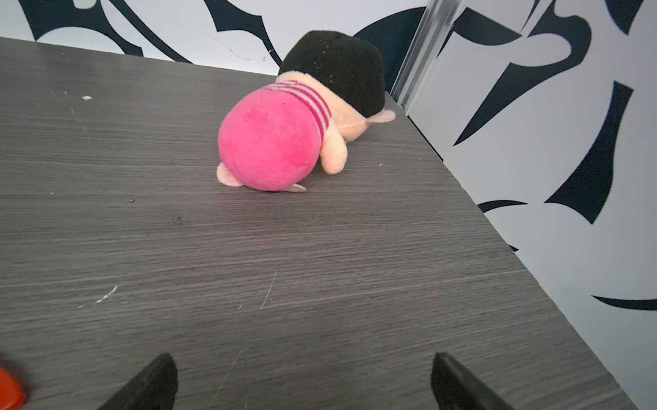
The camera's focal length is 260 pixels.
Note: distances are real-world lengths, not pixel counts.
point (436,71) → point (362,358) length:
17.5 inches
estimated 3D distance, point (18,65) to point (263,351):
14.7 inches
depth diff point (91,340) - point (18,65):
-5.0 inches
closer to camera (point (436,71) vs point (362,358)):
Point (362,358)
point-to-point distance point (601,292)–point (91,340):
15.9 inches
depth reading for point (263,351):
5.7 inches
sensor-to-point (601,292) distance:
10.6 inches
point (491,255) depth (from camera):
10.2 inches
